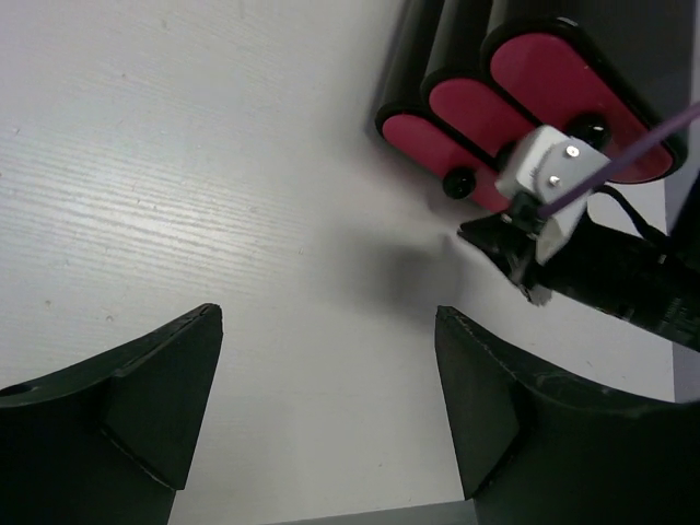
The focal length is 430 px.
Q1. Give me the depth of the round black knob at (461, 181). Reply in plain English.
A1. Somewhere near 38.7 cm.

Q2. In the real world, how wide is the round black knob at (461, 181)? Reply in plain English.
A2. That'd be about 2.8 cm.

